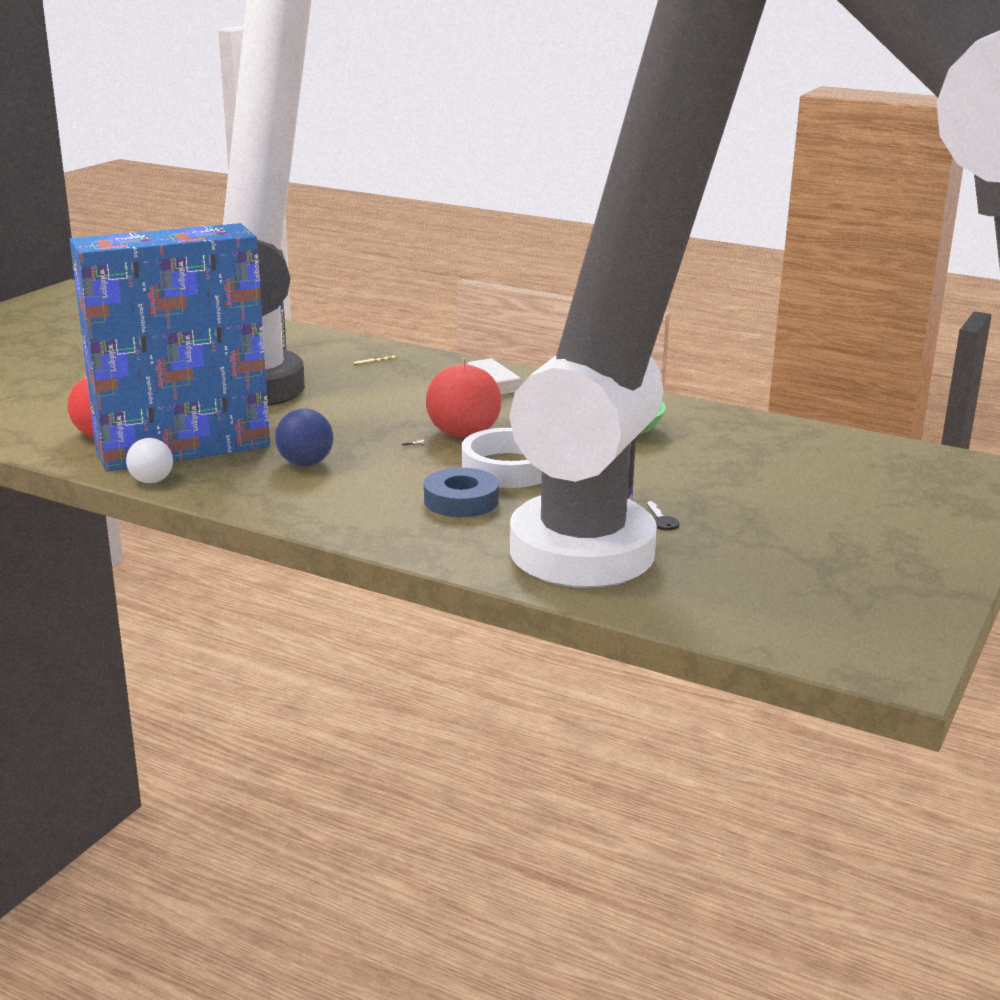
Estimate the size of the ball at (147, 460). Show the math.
Physical size ≈ 4.2 cm
Endpoints: (126, 460), (172, 460)
Apparent size = 172 − 126 = 46 px
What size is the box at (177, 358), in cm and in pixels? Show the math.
Physical size ≈ 22.3 cm
Endpoints: (162, 230), (189, 458)
Apparent size = √((189 − 162)² + (458 − 230)²) = 230 px
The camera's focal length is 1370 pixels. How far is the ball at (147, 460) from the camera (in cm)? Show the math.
Depth = focal length × physical size / apparent size = 1370 × 4.2 / 46 = 125.1 cm
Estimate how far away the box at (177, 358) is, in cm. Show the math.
Depth = focal length × physical size / apparent size = 1370 × 22.3 / 230 = 132.8 cm
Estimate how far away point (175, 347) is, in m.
1.310
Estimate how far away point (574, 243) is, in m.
5.769
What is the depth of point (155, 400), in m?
1.322
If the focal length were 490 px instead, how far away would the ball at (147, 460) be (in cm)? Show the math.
Depth = focal length × physical size / apparent size = 490 × 4.2 / 46 = 44.7 cm
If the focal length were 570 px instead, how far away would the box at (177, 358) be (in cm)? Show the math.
Depth = focal length × physical size / apparent size = 570 × 22.3 / 230 = 55.3 cm
